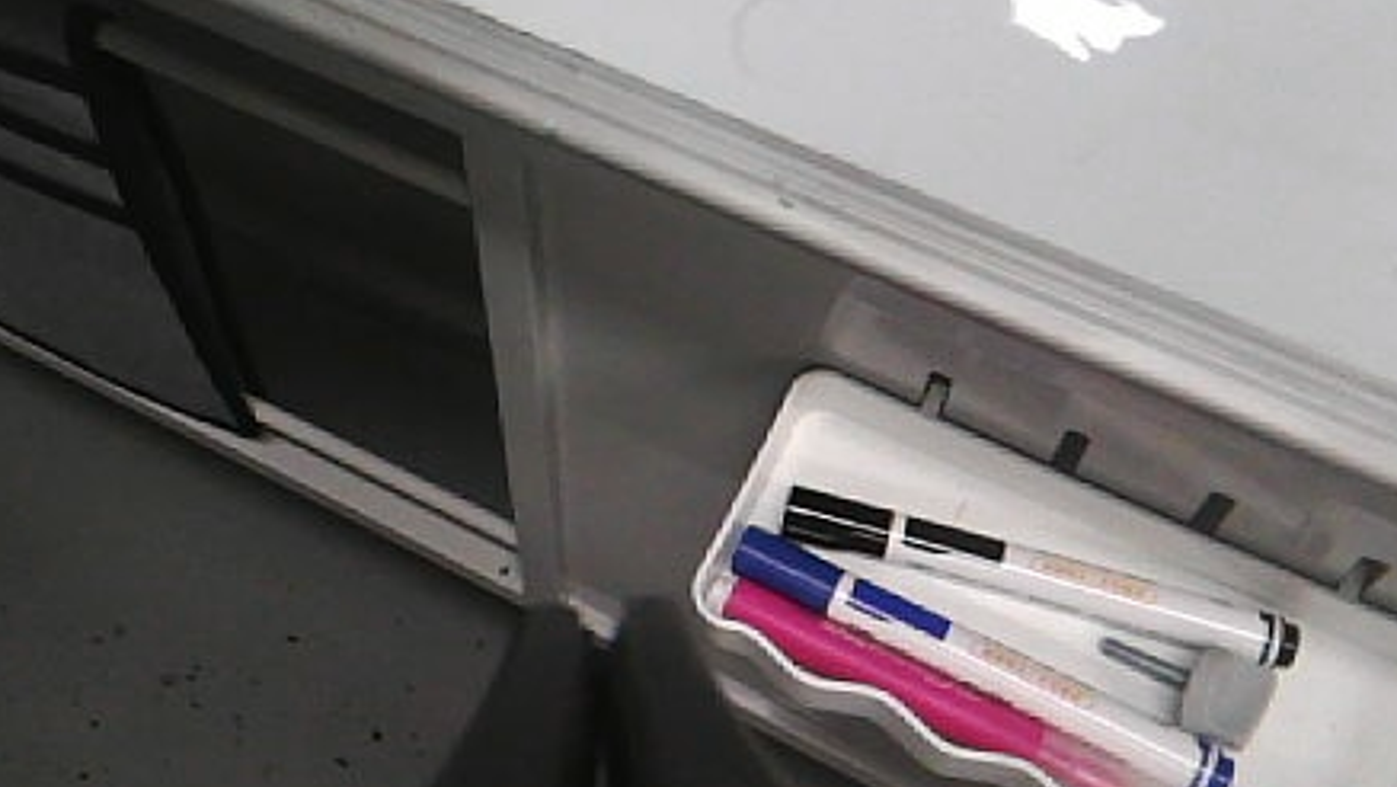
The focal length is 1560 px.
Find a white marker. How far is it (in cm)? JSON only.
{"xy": [819, 516], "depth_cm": 44.9}
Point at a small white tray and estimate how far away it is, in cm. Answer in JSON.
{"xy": [1366, 737], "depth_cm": 41.7}
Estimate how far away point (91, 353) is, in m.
0.741
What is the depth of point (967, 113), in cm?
31.4
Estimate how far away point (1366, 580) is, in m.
0.415
